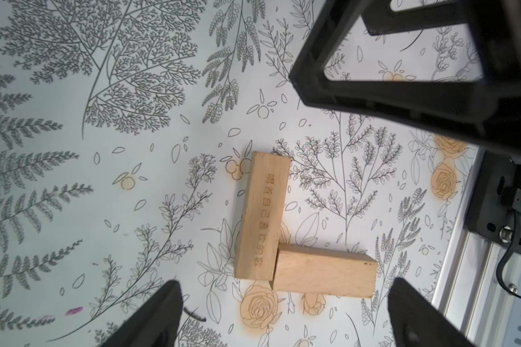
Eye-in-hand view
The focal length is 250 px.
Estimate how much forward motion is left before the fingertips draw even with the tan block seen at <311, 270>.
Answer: That'd be 2.0 in.
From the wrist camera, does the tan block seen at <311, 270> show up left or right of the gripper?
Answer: Right, as far as I can tell.
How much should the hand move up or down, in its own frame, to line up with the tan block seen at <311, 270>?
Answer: Move the gripper 2.1 in down.
